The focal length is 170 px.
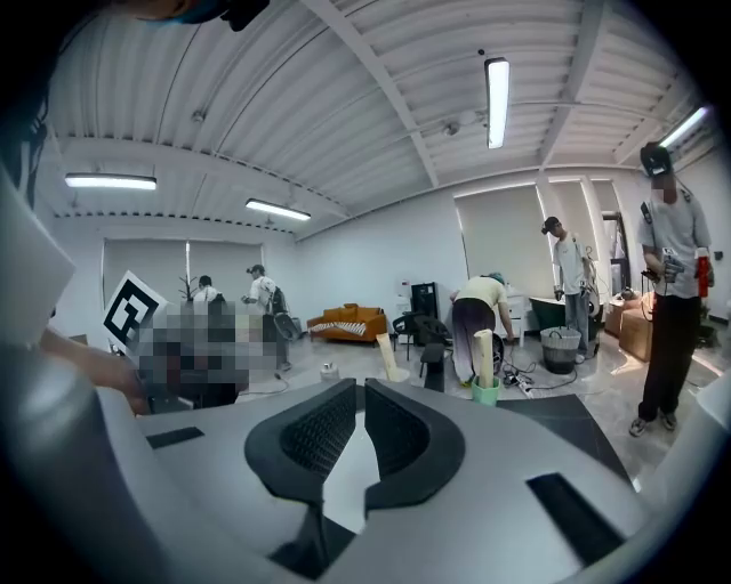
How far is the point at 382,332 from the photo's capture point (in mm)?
3191

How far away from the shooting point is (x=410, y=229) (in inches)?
117.42

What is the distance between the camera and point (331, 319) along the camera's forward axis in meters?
3.713

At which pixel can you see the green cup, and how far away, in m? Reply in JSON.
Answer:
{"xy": [489, 391], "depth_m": 0.297}

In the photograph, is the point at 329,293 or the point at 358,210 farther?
the point at 329,293

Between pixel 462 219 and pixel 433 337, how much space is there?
220.1 cm

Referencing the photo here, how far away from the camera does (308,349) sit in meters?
3.177

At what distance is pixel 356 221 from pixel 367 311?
189.4cm

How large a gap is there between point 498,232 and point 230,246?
5.153 m

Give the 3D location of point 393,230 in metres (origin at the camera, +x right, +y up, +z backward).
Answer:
(0.566, 1.177, -3.130)

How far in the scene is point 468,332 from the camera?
4.300ft

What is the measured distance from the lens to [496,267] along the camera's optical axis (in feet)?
7.916

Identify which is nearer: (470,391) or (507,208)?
(470,391)

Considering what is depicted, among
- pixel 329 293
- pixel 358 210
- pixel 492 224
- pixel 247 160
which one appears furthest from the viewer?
pixel 329 293

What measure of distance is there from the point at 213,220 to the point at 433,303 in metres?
4.438

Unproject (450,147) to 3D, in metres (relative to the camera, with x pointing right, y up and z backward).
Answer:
(1.180, 1.975, -1.779)

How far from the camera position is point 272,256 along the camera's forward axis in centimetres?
383.2

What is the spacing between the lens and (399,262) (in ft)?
10.266
